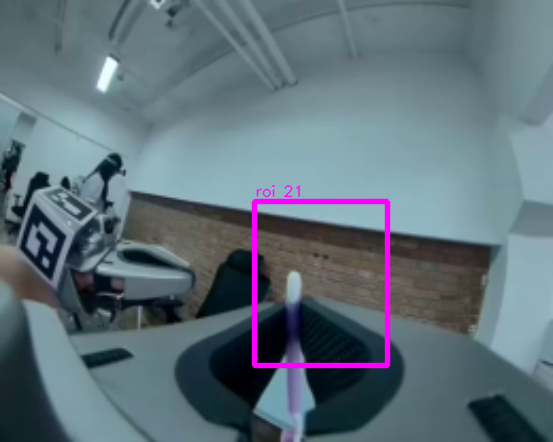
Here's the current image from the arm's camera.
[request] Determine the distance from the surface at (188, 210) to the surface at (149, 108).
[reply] 3.05 m
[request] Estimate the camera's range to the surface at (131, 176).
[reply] 3.47 m
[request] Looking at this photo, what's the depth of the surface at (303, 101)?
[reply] 1.39 m
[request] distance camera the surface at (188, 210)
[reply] 2.09 m
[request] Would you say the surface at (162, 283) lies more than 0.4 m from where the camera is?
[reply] no
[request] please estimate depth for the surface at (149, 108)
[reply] 3.08 m
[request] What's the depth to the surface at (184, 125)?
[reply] 2.55 m
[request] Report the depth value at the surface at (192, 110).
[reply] 2.59 m
